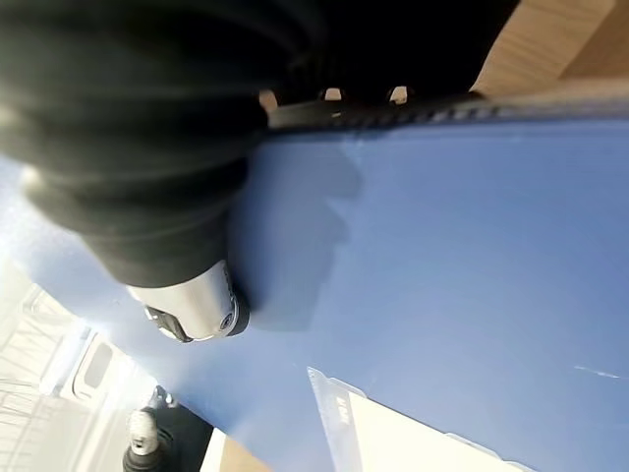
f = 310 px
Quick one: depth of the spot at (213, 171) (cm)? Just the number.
7.8
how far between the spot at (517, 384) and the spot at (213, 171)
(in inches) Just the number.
3.8
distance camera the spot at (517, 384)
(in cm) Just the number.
8.2
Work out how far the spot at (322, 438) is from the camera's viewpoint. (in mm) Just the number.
177
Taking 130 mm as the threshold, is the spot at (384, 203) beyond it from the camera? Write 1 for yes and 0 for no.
0
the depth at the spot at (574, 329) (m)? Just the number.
0.064
